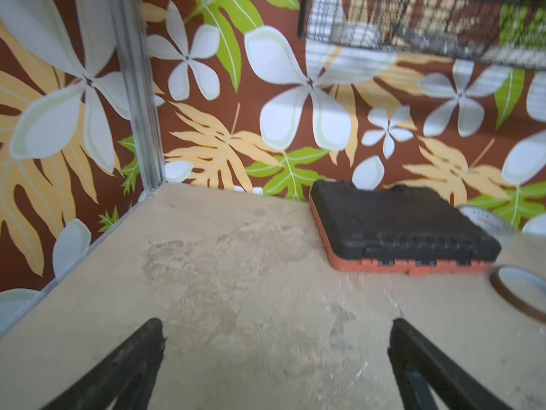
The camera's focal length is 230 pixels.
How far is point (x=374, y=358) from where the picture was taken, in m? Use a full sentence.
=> From where the picture was taken, point (x=374, y=358) is about 0.251 m away.
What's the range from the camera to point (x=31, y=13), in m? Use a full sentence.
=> From where the picture was taken, point (x=31, y=13) is about 0.264 m away.
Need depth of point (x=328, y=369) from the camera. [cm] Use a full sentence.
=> Seen from the camera, point (x=328, y=369) lies at a depth of 23.8 cm.
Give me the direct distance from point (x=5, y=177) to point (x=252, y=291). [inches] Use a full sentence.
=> The estimated distance from point (x=252, y=291) to point (x=5, y=177) is 12.1 in.
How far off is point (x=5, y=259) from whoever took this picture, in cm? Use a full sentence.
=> The range from the camera to point (x=5, y=259) is 27.5 cm.
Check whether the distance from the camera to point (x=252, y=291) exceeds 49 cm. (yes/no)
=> no
